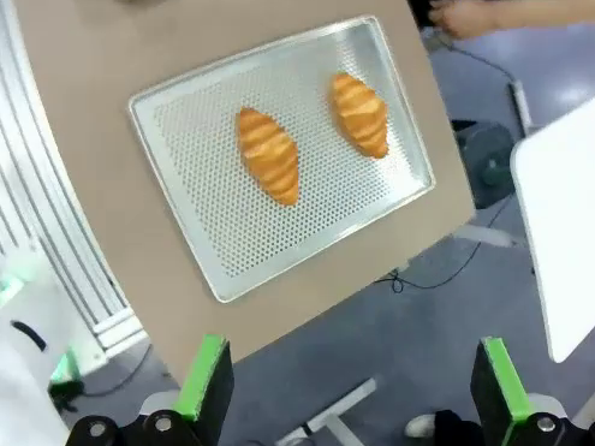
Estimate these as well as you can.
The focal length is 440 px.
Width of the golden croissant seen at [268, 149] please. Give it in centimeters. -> 7.3 centimeters
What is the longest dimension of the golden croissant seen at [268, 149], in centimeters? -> 13.3 centimeters
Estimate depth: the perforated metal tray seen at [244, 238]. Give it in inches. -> 23.6 inches
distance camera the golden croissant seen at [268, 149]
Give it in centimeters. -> 55.6 centimeters
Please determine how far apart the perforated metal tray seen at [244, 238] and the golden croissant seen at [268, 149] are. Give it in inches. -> 5.2 inches
